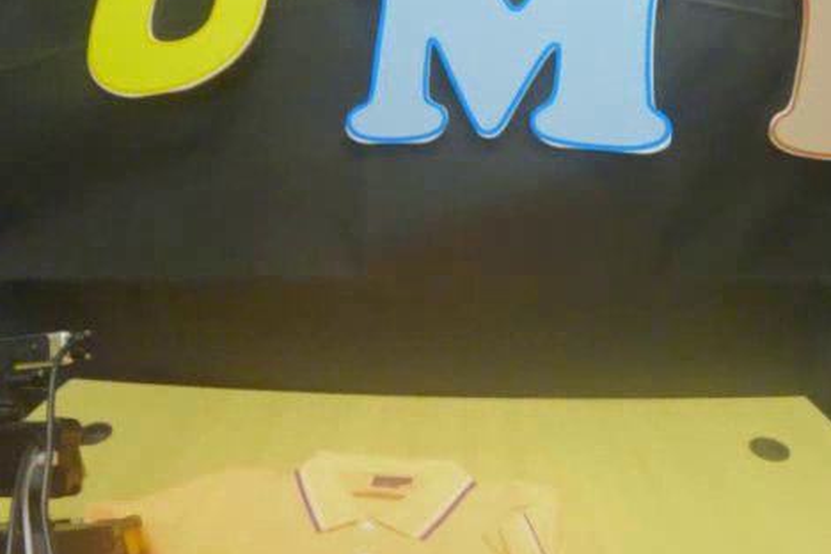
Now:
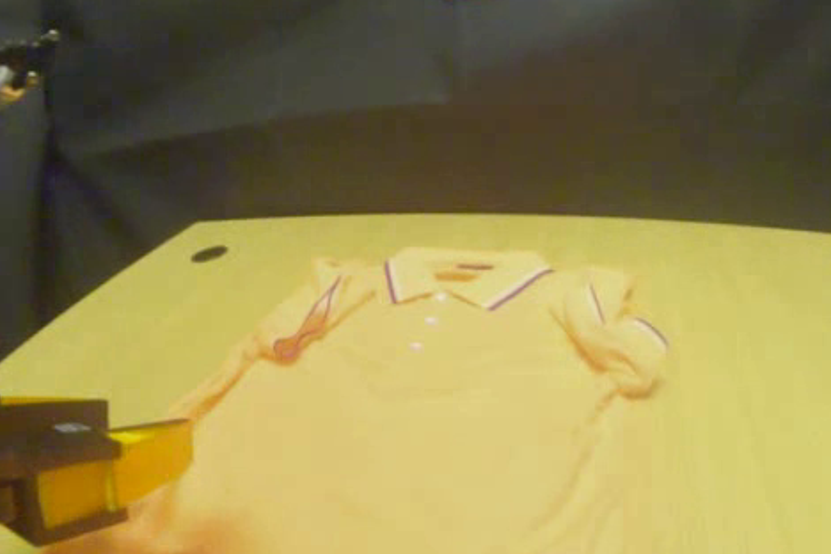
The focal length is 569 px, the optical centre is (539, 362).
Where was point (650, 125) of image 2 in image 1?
[562, 302]
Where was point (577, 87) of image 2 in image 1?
[489, 263]
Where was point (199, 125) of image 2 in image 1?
[73, 267]
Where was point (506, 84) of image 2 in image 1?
[413, 256]
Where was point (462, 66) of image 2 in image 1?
[366, 233]
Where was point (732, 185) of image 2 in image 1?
[639, 359]
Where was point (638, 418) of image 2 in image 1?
out of view
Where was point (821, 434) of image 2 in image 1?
out of view
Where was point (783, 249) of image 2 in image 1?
[692, 425]
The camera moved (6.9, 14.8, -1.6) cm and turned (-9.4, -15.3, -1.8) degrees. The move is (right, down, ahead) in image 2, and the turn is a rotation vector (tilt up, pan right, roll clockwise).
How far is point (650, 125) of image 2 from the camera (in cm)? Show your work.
Match in image 1: (562, 302)
Lens distortion: too large to triangulate
Depth ≈ 63.7 cm
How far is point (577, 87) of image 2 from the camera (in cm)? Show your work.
Match in image 1: (489, 263)
Lens distortion: too large to triangulate
Depth ≈ 61.3 cm
